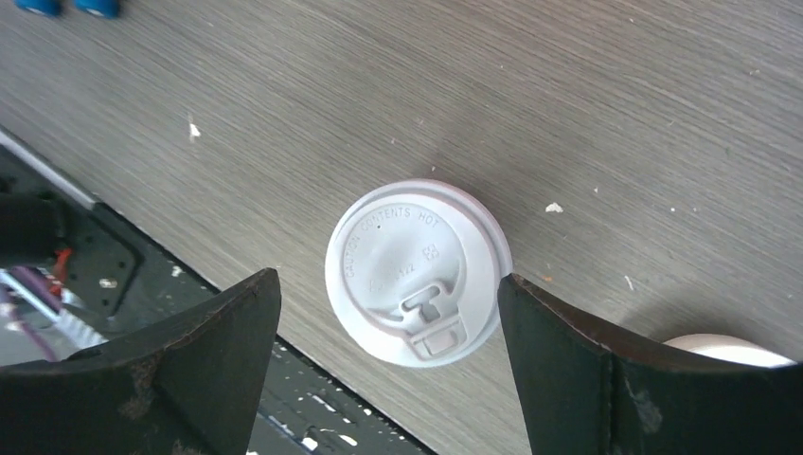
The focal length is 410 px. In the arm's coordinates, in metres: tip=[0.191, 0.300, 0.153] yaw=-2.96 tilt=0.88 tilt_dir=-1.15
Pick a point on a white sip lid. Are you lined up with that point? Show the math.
White sip lid: at (419, 261)
Spot straight below the gripper: (412, 270)
Error right in the picture ≈ 0.004 m
Error up in the picture ≈ 0.004 m
Picture right, in the arm's axes = (cos(yaw), sin(yaw)) = (cos(-2.96), sin(-2.96)) = (-0.984, -0.181)
Picture up, in the arm's axes = (-sin(yaw), cos(yaw)) = (0.181, -0.984)
Move = error right × picture right + error up × picture up = 0.004 × (-0.984, -0.181) + 0.004 × (0.181, -0.984) = (-0.003, -0.005) m
Goal = tip + move = (0.191, 0.300) + (-0.003, -0.005) = (0.188, 0.295) m
Distance to move = √((-0.003)² + (-0.005)²) = 0.006 m
Lined up (within 0.02 m)? 0.006 < 0.02, so yes
